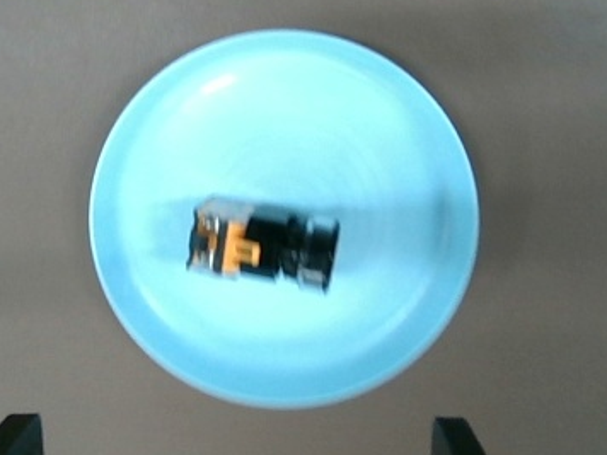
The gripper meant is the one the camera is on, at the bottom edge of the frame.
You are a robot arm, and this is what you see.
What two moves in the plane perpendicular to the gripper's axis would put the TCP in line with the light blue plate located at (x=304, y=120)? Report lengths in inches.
0.9 right and 3.5 up

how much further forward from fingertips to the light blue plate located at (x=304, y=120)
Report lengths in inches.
6.2

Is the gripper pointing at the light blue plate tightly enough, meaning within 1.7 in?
No

